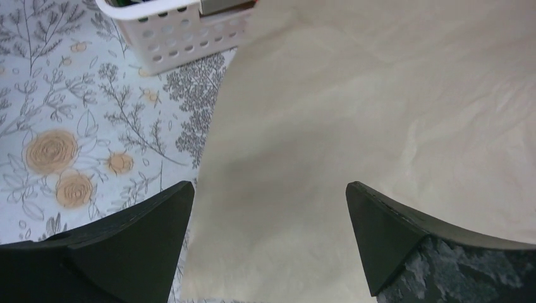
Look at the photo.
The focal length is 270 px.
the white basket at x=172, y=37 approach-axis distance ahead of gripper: 0.135 m.
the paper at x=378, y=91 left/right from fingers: Right 0.116 m.
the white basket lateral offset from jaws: Left 0.080 m.
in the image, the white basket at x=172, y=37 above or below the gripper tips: Above.
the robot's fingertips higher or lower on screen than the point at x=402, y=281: Higher.
